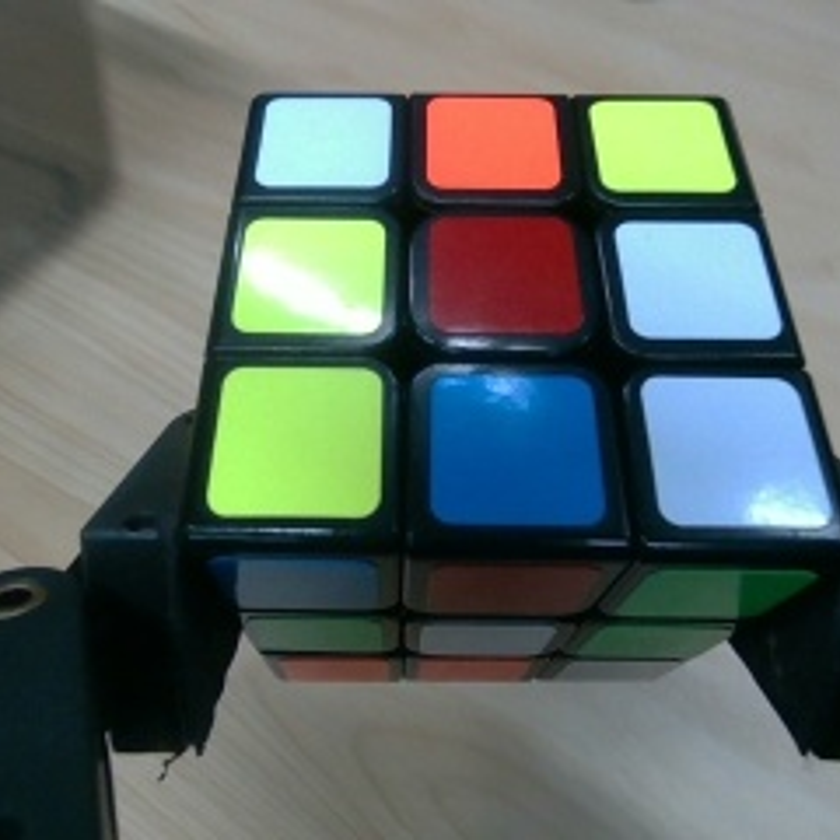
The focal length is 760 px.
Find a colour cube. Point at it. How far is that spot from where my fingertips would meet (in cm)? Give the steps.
Where the fingertips would meet: at (457, 463), depth ≈ 11.2 cm
Colour cube: at (516, 491), depth ≈ 6.6 cm
Ahead = object depth − fingertip depth = 6.6 − 11.2 = -4.6 cm
Right of the fingertips ≈ 0.1 cm
Down from the fingertips ≈ 0.0 cm
Distance = √(ahead² + right² + down²) = √((-4.6)² + 0.1² + 0.0²) = 4.6 cm
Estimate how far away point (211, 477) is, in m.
0.067
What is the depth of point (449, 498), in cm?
6.6
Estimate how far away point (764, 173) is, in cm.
30.4
